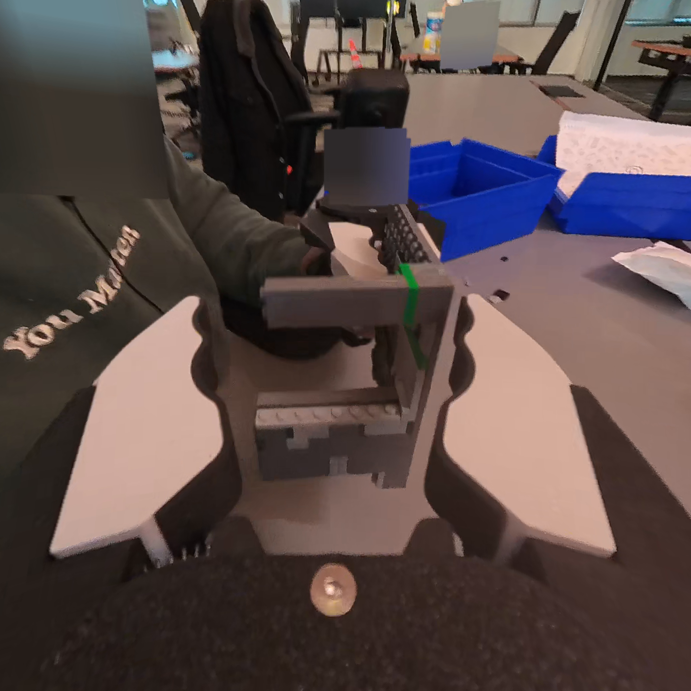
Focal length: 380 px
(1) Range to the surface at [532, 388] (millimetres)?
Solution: It's about 88 mm away.
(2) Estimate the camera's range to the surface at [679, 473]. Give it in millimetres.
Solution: About 318 mm from the camera.
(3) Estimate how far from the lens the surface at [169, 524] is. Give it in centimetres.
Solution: 6.4 cm from the camera.
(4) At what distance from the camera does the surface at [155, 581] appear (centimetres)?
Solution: Roughly 5.2 cm from the viewpoint.
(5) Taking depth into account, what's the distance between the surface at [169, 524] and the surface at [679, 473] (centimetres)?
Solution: Just about 39.1 cm.
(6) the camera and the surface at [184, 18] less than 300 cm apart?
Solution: No
